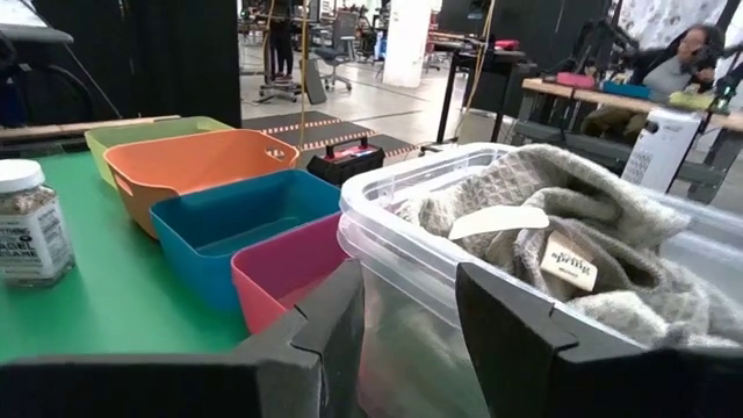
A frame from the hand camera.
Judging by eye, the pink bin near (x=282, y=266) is 14 in from the camera.
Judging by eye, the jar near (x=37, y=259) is 13 in from the camera.
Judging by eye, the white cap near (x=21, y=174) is 12 in from the camera.
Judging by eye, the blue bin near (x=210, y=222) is 17 in from the camera.
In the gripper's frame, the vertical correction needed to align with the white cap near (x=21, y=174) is 1 in down.
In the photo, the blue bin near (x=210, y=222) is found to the left of the gripper.
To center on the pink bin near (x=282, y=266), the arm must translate left.
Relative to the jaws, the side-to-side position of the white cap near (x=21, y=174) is 12 in to the left.
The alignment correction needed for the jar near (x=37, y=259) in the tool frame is 12 in to the left and 4 in down.
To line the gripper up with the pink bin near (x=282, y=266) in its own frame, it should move 4 in to the left and 5 in down.
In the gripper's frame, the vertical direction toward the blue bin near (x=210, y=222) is down.
